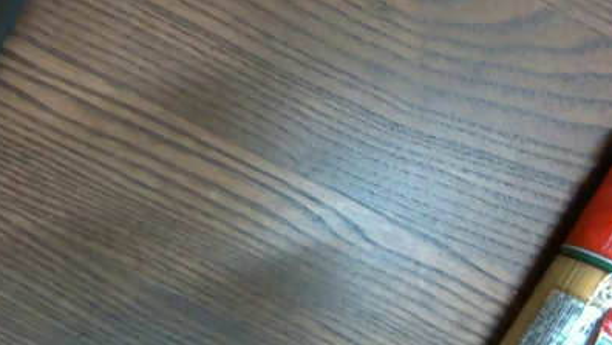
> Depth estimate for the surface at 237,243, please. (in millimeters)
220
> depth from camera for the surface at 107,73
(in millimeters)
218
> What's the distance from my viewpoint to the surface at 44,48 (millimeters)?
216
